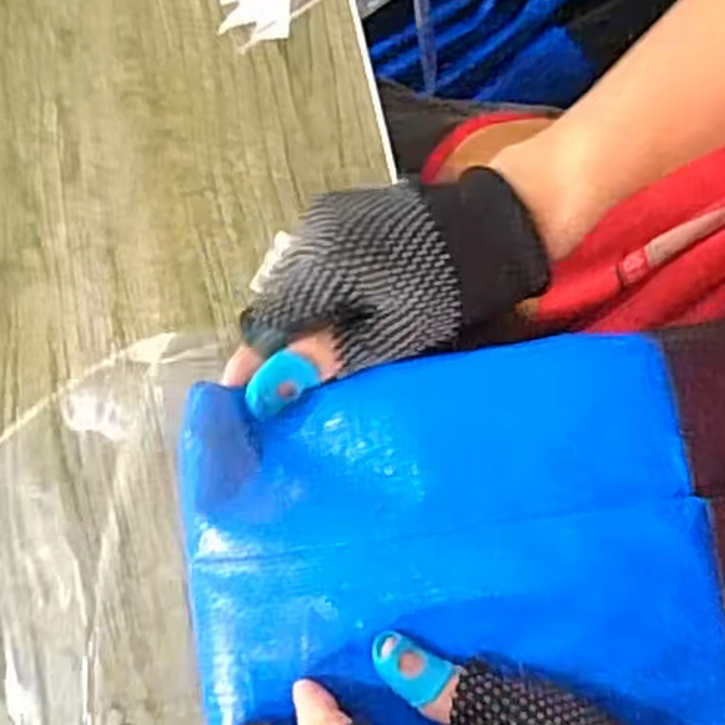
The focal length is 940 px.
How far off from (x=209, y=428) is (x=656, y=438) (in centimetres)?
15.7

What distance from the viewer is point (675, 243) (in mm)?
450

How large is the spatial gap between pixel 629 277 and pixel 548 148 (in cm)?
11.5

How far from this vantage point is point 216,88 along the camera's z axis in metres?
0.45

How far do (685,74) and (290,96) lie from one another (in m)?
0.18

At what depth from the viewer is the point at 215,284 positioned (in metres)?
0.43

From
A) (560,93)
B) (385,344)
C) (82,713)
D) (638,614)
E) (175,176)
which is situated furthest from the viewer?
(560,93)

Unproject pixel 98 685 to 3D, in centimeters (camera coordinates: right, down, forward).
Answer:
(-10.7, 13.1, 39.2)

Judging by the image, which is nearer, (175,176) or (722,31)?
(722,31)

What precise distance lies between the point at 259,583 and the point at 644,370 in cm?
15.5

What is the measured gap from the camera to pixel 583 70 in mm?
848

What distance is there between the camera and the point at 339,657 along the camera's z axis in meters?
0.33

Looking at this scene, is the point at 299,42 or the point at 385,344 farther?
the point at 299,42

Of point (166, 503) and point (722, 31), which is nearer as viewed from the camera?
point (722, 31)

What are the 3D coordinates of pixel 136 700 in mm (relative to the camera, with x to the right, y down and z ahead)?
(-91, 137, 390)

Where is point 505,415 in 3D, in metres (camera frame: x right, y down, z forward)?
(0.050, 0.019, 0.330)

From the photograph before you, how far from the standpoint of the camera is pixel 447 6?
0.82 m

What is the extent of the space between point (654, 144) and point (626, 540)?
0.15 metres

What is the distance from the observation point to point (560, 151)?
1.187 ft

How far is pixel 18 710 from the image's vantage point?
0.39 m

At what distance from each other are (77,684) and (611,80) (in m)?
0.33

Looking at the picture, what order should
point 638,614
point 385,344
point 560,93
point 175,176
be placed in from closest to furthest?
point 638,614 < point 385,344 < point 175,176 < point 560,93

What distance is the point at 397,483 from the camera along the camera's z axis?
1.072ft
